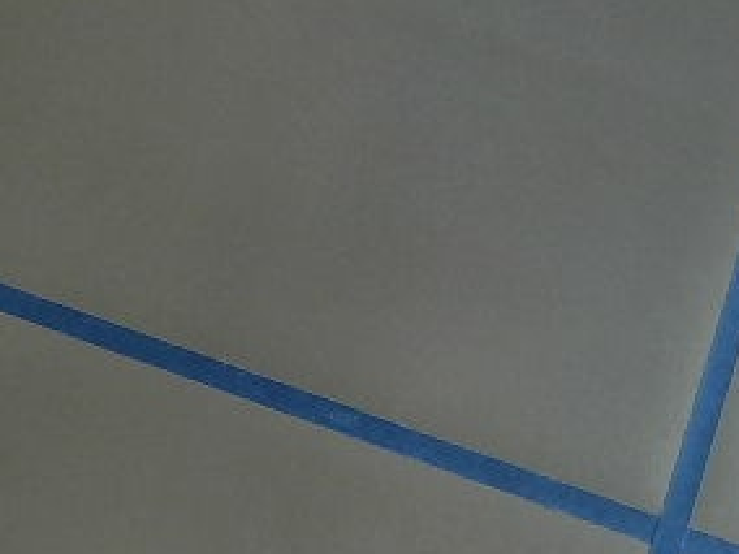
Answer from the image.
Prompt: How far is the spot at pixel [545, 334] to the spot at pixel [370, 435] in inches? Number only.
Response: 2.9

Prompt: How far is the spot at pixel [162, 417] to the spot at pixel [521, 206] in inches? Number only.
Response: 6.1

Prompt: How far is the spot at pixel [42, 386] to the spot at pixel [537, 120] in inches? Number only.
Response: 8.3

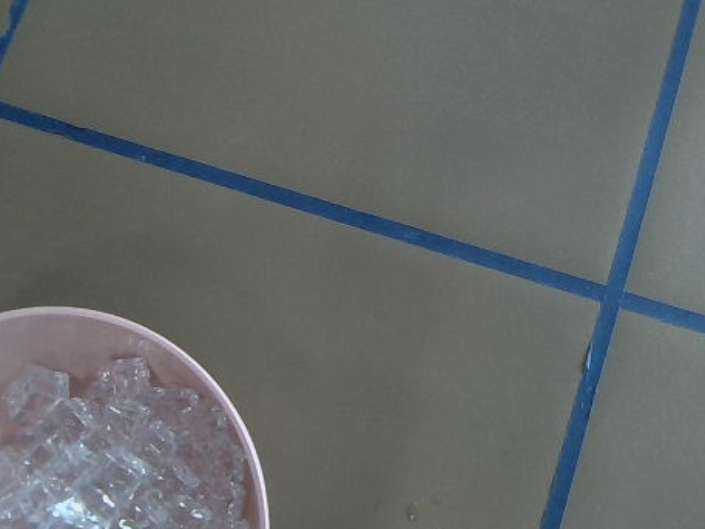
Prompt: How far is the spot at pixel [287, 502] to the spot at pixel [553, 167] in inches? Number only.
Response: 9.7

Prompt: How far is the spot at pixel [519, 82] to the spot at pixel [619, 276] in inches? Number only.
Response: 5.2

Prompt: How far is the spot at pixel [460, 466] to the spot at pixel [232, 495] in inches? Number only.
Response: 4.9

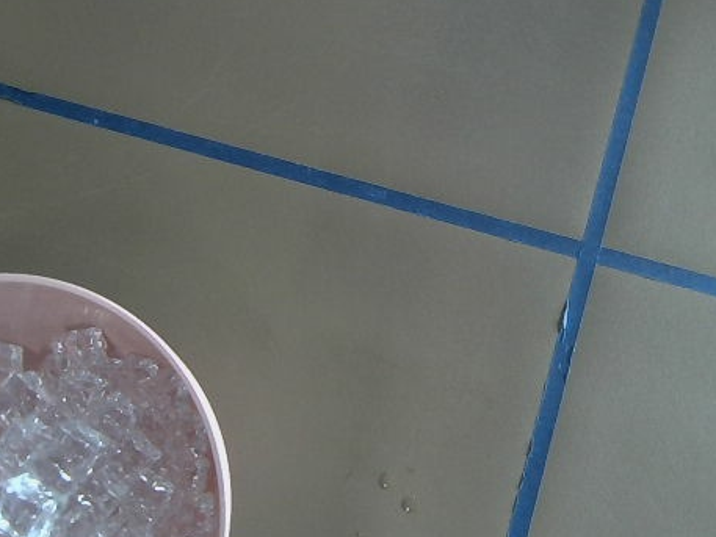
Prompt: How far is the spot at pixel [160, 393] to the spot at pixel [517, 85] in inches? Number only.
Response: 10.1

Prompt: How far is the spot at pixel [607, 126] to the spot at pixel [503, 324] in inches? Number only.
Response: 5.0

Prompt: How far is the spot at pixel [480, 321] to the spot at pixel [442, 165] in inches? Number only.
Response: 3.6

